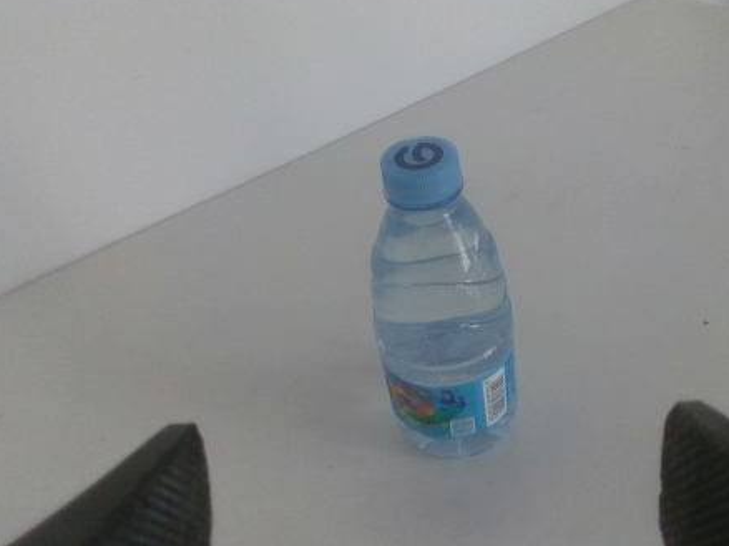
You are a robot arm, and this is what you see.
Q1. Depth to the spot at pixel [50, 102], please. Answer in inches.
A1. 19.9

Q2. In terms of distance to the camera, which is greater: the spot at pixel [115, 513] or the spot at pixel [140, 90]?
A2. spot at pixel [140, 90]

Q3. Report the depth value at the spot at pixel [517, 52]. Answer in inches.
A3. 28.3

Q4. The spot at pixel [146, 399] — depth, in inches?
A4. 17.6

